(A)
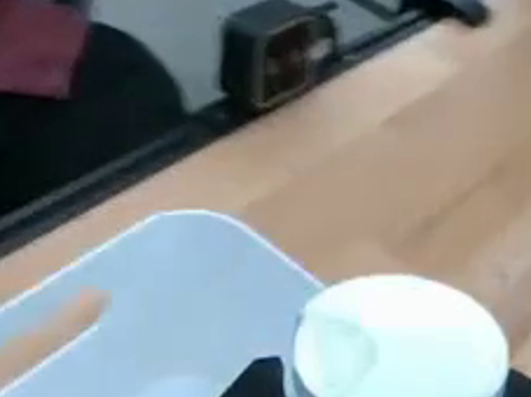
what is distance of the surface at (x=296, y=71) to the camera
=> That's 425 mm.
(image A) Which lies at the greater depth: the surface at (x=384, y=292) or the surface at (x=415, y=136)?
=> The surface at (x=415, y=136) is farther.
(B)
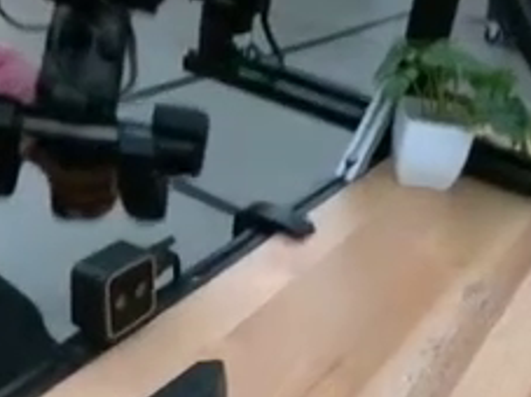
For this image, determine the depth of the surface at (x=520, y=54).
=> I'd estimate 740 mm.
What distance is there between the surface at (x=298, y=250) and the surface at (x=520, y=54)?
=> It comes to 323 mm.
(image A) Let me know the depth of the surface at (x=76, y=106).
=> The surface at (x=76, y=106) sits about 670 mm away.
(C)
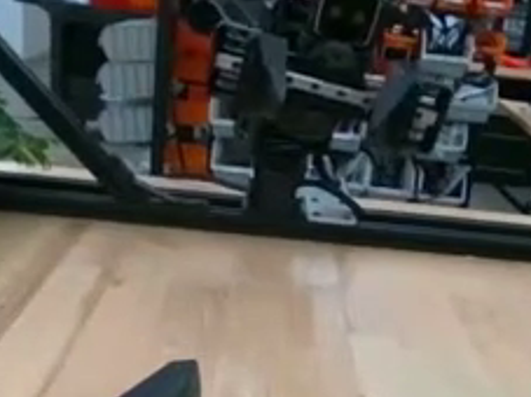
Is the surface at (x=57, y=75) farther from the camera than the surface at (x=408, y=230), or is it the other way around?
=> The surface at (x=57, y=75) is further.
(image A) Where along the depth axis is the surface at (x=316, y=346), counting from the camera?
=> It's about 90 mm away.
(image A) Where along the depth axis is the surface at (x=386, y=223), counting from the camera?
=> About 376 mm.
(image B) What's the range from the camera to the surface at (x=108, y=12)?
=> The surface at (x=108, y=12) sits about 536 mm away.
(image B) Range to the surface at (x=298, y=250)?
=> About 596 mm.
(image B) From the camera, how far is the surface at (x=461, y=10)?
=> About 755 mm from the camera.
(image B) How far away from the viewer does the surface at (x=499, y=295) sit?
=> Estimated at 575 mm.
